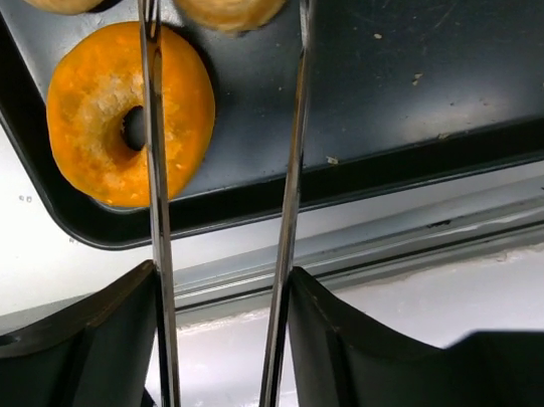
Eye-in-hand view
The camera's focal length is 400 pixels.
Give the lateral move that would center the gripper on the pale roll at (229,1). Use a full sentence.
Laterally, the pale roll at (229,1) lies away from the gripper tips by 0.2 cm to the right.

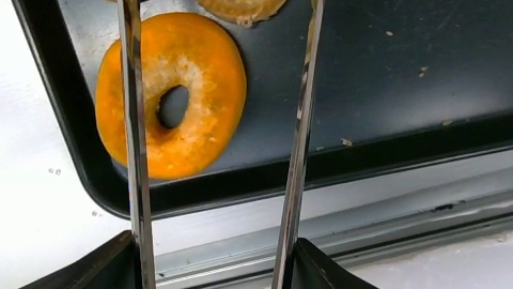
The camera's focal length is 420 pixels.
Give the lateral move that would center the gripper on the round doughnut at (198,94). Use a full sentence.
Laterally, the round doughnut at (198,94) lies away from the gripper tips by 1.2 cm to the left.

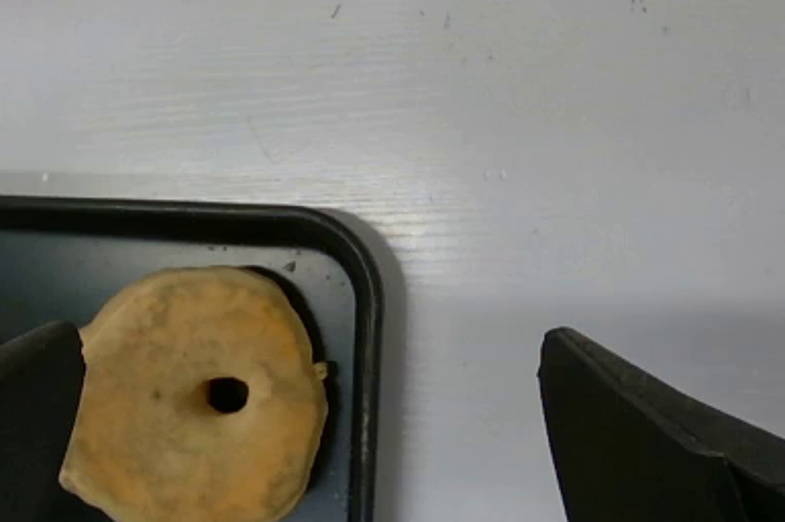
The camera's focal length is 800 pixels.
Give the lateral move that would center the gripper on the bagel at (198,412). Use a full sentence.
Laterally, the bagel at (198,412) lies away from the gripper tips by 4.9 cm to the left.

